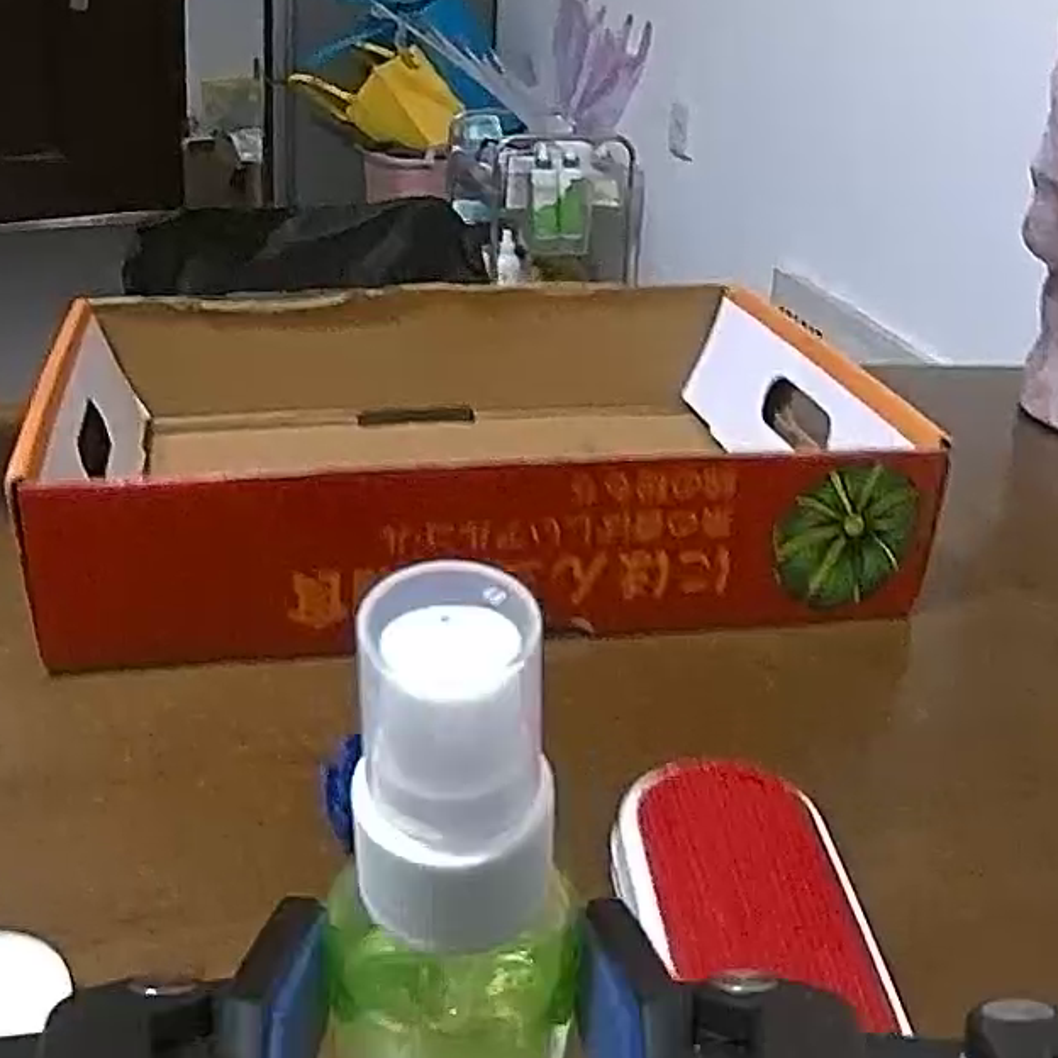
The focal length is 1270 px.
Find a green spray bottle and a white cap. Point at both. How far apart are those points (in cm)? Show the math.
Green spray bottle: at (448, 952), depth ~ 12.7 cm
White cap: at (448, 790), depth ~ 11.6 cm
Difference across the image ~ 1.8 cm
Depth difference = 12.7 - 11.6 = 1.1 cm
Straight-line distance = sqrt(difference across the image**2 + depth difference**2) = sqrt(1.8**2 + 1.1**2) = 2.1 cm
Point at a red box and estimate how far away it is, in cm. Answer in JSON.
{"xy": [665, 462], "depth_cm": 41.7}
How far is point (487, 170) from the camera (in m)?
2.109
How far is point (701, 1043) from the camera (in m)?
0.106
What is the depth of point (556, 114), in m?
2.349
